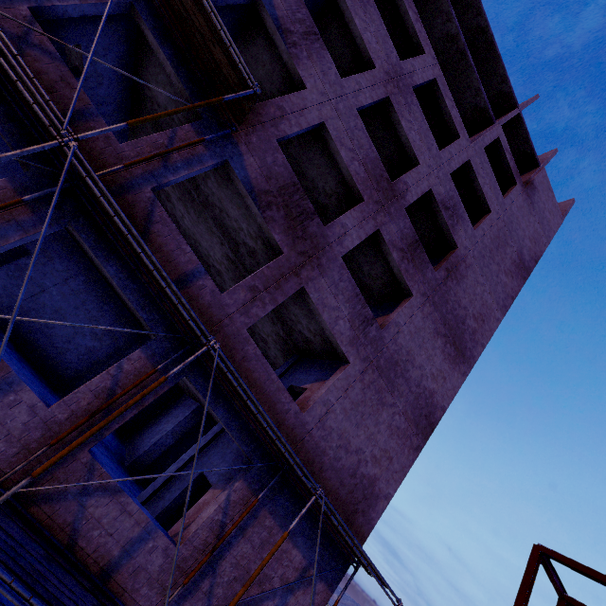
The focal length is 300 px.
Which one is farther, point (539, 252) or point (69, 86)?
point (539, 252)

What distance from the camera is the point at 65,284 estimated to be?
12.4 metres

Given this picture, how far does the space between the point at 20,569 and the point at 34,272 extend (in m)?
11.2

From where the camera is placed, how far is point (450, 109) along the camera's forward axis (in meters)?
14.4

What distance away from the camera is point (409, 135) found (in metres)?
12.5

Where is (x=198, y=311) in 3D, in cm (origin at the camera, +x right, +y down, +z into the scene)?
(-251, 22, 728)

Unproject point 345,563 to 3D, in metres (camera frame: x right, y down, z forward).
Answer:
(1.21, 7.52, 8.73)

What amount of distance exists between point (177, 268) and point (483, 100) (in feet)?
63.1

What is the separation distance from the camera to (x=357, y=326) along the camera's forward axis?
9.91 metres

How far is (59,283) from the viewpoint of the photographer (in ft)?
40.3

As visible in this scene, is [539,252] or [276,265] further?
[539,252]

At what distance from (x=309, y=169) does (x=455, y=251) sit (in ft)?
24.0

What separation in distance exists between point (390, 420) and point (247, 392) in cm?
633

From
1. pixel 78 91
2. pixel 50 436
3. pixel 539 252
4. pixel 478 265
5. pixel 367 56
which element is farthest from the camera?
pixel 539 252

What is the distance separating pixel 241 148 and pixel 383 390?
8.68m

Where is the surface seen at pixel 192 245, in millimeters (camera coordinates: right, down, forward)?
(-5396, -2802, 14820)

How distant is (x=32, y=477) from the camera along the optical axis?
13.7 ft

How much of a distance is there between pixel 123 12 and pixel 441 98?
1314 centimetres

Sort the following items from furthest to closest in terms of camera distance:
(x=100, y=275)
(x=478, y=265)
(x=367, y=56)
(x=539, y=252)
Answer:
(x=539, y=252) → (x=478, y=265) → (x=100, y=275) → (x=367, y=56)

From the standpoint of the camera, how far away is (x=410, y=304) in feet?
37.4

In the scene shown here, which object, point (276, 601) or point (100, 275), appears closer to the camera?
point (276, 601)

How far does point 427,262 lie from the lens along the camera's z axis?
12234mm

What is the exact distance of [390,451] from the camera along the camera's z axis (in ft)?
33.2
